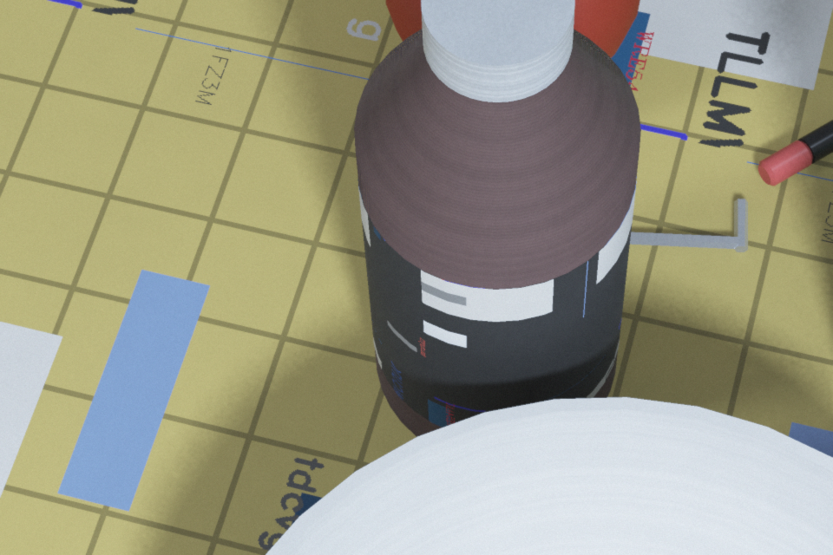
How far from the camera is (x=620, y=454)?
53.1 cm

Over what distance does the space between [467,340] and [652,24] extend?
15.4 centimetres

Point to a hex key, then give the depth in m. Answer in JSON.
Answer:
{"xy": [703, 240], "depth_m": 0.599}

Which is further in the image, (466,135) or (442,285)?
(442,285)

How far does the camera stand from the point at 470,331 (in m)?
0.51

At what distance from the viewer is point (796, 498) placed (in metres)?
0.52

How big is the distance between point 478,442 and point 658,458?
0.04 metres

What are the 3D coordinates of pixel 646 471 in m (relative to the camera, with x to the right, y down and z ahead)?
(0.053, 0.044, 0.533)

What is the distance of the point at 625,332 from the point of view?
59.1 cm

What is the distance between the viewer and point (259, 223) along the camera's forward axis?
1.998 ft

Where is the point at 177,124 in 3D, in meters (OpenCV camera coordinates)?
(-0.064, -0.041, 0.624)

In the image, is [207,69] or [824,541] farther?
[207,69]

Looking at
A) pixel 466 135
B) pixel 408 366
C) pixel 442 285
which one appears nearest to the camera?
pixel 466 135

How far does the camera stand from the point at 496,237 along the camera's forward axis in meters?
0.48

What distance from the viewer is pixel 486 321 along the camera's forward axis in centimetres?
50.7

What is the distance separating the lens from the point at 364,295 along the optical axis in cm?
59.8

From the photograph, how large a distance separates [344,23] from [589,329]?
0.15 metres
